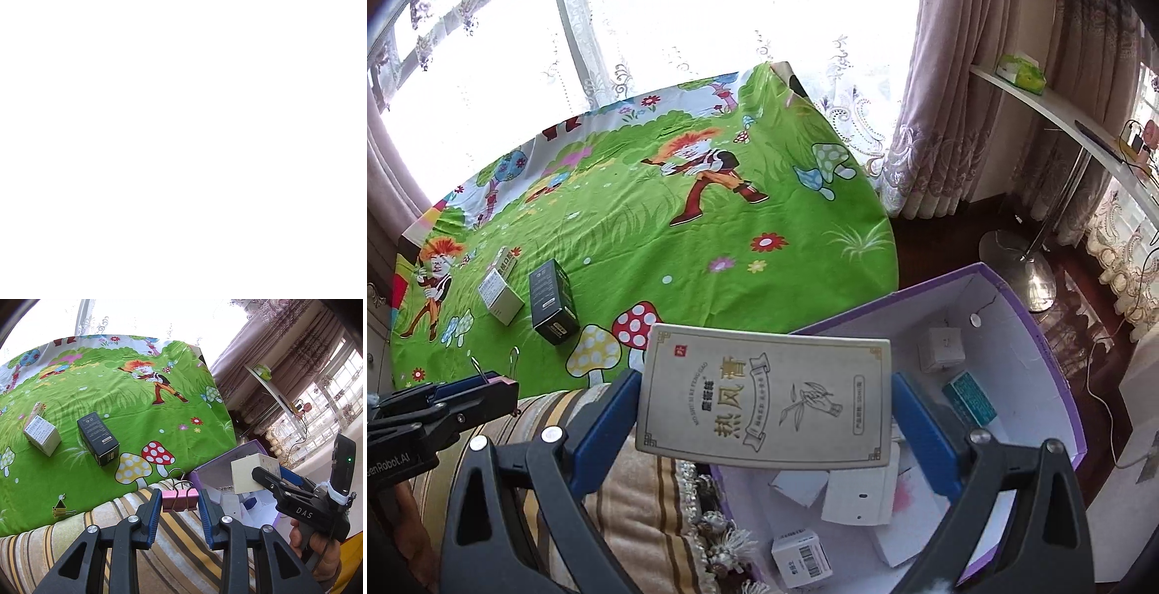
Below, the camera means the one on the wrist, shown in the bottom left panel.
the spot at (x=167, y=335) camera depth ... 548 millimetres.
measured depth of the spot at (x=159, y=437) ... 279 millimetres.
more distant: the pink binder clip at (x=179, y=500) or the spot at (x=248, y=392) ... The spot at (x=248, y=392).
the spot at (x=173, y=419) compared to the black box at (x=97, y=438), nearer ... The black box at (x=97, y=438).
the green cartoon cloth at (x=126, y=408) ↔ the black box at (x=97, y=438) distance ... 128 millimetres.
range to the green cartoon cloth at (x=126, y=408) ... 282 millimetres.
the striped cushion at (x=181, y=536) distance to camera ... 131 millimetres.
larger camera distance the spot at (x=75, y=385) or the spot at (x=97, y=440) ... The spot at (x=75, y=385).
